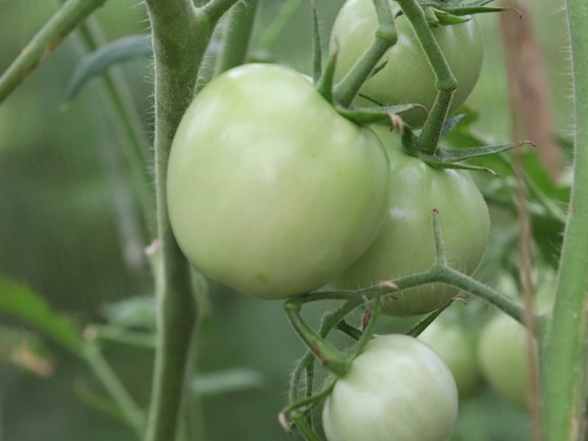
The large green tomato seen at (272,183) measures 7cm across.
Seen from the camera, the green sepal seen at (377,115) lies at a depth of 40cm.
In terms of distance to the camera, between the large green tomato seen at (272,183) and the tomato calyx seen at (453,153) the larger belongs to the tomato calyx.
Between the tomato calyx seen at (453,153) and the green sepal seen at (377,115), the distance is 6cm.
